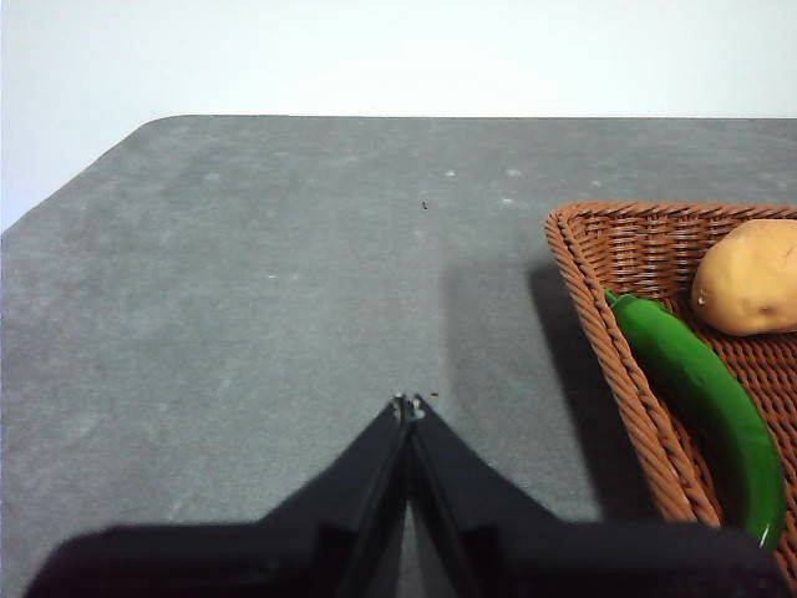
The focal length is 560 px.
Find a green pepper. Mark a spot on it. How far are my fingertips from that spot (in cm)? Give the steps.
Where the fingertips would meet: pixel (412, 435), depth ≈ 12.3 cm
Green pepper: pixel (699, 398), depth ≈ 25.7 cm
Ahead = object depth − fingertip depth = 25.7 − 12.3 = 13.4 cm
Right of the fingertips ≈ 13.1 cm
Down from the fingertips ≈ 1.5 cm
Distance = √(ahead² + right² + down²) = √(13.4² + 13.1² + 1.5²) = 18.8 cm
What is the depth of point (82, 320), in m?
0.360
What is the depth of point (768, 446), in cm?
23.0
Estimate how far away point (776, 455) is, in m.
0.229
